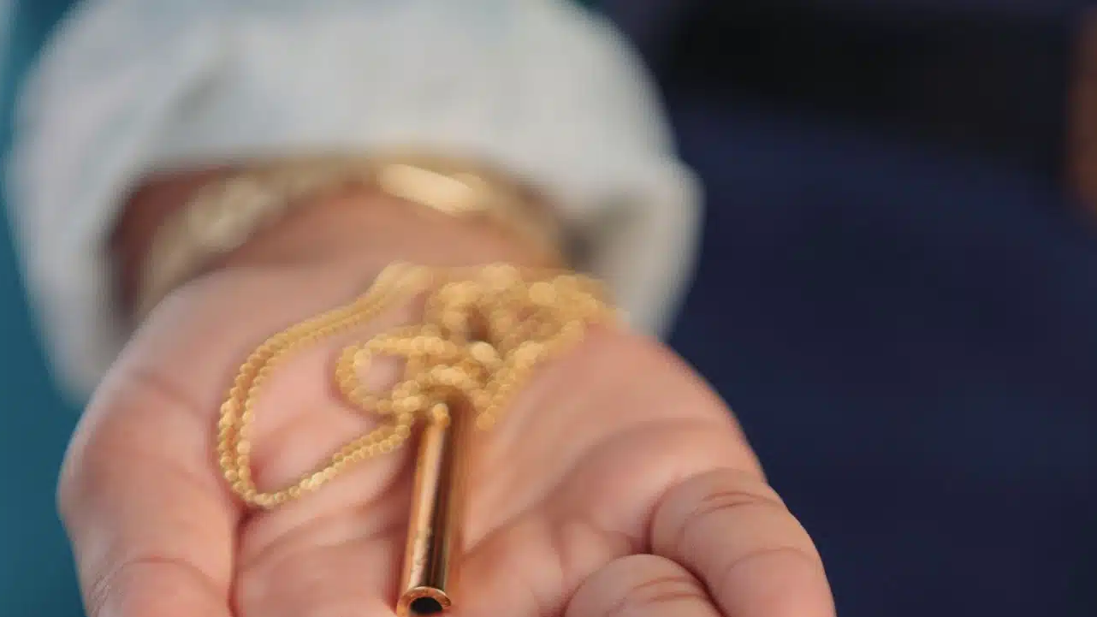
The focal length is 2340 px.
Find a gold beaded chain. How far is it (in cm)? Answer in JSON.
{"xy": [430, 347], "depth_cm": 29.6}
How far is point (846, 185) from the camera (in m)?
0.39
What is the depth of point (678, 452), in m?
0.27
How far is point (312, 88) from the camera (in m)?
0.34
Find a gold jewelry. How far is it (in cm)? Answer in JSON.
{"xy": [311, 181], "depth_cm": 34.3}
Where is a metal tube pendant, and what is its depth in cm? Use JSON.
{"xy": [434, 509], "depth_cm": 26.9}
